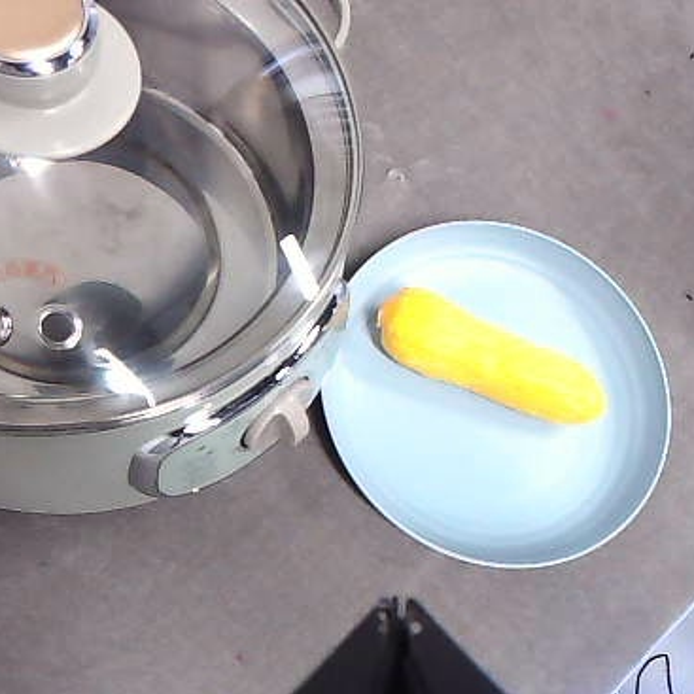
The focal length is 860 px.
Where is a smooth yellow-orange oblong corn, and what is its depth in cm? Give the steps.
Pixel: (432, 335)
Endpoints: (381, 310), (599, 416)
Size in pixels = sqrt((599 - 381)^2 + (416 - 310)^2) = 242 px
Actual size ≈ 13.6 cm
Distance = focal length * actual size / size in pixels = 860 * 13.6 / 242 = 48.3 cm
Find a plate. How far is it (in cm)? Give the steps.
Pixel: (500, 486)
Endpoints: (459, 557), (543, 235)
Size in pixels = sqrt((543 - 459)^2 + (557 - 235)^2) = 333 px
Actual size ≈ 19.7 cm
Distance = focal length * actual size / size in pixels = 860 * 19.7 / 333 = 50.9 cm
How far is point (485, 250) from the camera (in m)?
0.504
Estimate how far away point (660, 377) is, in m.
0.495
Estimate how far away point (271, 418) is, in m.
0.354
